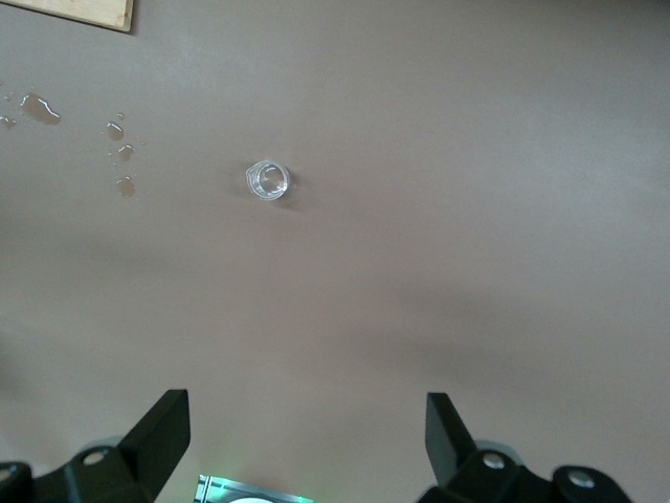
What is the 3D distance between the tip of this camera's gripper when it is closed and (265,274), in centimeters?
43.6

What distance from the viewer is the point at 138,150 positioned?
548 millimetres

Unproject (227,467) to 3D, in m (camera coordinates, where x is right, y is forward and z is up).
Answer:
(-0.181, 0.661, -0.352)

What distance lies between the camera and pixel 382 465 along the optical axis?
0.660 metres

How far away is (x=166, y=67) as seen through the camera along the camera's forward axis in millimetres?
525

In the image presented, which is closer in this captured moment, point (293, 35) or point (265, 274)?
point (293, 35)

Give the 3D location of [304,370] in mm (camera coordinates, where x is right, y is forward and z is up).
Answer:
(-52, 623, -180)

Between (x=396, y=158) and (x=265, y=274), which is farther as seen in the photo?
(x=265, y=274)

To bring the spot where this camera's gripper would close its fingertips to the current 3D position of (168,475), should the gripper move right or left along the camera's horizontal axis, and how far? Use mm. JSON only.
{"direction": "left", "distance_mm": 45}

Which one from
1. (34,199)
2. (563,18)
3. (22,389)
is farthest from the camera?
(22,389)

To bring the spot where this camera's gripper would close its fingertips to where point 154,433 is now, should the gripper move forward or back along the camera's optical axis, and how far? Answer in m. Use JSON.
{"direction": "back", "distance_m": 0.043}

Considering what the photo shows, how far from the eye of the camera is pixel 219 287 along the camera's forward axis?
594 millimetres

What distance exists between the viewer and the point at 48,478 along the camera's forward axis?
0.103 meters

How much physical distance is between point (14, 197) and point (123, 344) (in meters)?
0.256

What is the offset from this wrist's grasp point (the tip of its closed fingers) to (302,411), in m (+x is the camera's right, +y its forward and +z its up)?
(-0.046, 0.474, -0.189)

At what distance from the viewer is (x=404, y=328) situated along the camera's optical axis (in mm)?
607

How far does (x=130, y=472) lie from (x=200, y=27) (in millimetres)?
547

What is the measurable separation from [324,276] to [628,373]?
1.632 ft

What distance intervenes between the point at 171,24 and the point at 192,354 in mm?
459

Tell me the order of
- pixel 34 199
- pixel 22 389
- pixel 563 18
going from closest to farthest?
pixel 563 18
pixel 34 199
pixel 22 389

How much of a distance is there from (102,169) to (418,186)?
1.432 ft

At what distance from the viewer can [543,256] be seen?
1.909 ft

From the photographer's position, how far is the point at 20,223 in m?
0.571

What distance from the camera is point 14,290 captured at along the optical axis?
59.3 cm

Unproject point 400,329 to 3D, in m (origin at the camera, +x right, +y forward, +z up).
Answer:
(0.094, 0.607, -0.114)

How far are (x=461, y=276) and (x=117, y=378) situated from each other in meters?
0.547

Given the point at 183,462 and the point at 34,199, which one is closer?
the point at 34,199
